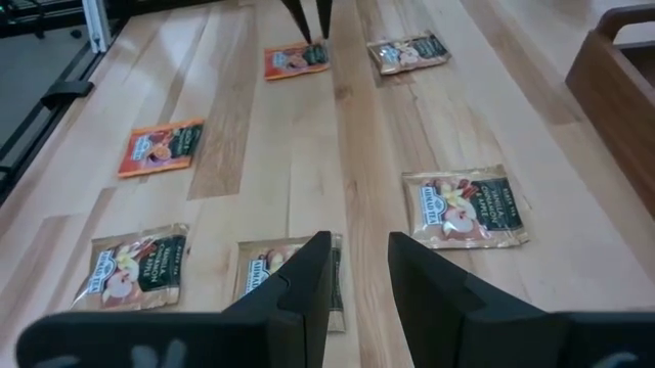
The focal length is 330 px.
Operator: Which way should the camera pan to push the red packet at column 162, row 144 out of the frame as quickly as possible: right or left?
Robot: right
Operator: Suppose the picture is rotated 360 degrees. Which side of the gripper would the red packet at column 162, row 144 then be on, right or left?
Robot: left
